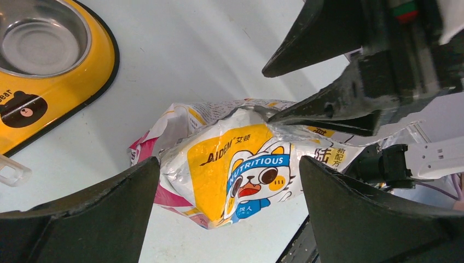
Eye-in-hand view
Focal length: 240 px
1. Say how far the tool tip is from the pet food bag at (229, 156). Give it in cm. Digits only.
5.0
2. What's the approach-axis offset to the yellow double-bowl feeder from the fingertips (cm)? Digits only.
25.8
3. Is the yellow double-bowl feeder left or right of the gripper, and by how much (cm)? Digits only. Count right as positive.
-27.7
